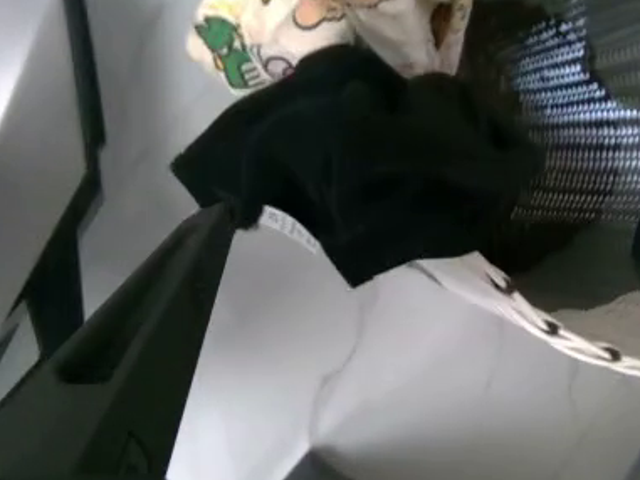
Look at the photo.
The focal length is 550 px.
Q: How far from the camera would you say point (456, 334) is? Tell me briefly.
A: About 83.0 cm.
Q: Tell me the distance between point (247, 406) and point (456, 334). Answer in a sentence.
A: I get 32.7 cm.
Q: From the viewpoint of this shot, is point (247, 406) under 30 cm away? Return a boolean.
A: false
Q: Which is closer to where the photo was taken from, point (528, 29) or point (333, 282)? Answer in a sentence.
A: Point (528, 29) is closer to the camera.
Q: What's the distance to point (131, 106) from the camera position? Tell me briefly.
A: About 65.9 cm.
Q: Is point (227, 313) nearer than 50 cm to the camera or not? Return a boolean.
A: false
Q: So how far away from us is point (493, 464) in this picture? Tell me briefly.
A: Somewhere near 89.4 cm.
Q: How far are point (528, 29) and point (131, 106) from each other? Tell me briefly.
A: Roughly 49.0 cm in a straight line.
